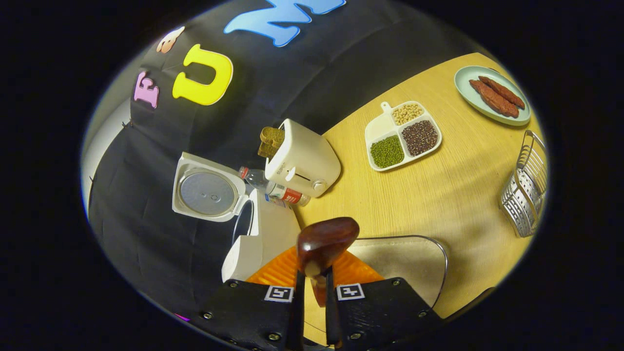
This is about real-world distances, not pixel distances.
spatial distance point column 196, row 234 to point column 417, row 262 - 138 centimeters.
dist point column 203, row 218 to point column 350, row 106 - 69 centimeters.
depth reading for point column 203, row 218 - 42 centimeters.
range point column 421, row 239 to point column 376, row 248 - 8 centimeters.
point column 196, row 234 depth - 92 centimeters.
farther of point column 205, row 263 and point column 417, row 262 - Point column 205, row 263.
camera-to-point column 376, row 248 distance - 22 centimeters.
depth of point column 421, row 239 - 17 centimeters.
